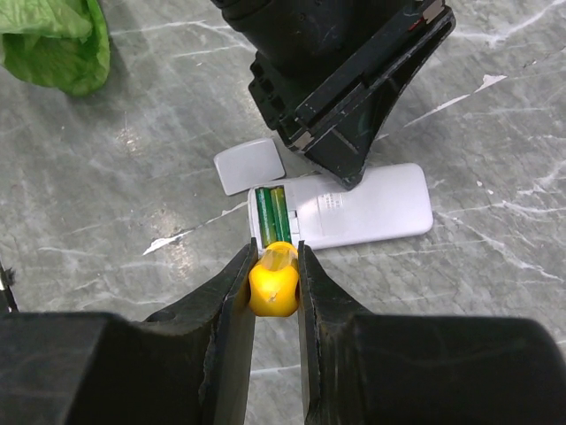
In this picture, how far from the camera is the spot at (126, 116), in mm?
Maybe 284 mm.

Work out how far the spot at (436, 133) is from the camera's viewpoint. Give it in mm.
The camera is 282 mm from the spot at (436, 133).

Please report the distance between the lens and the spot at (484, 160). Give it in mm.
About 278 mm from the camera.

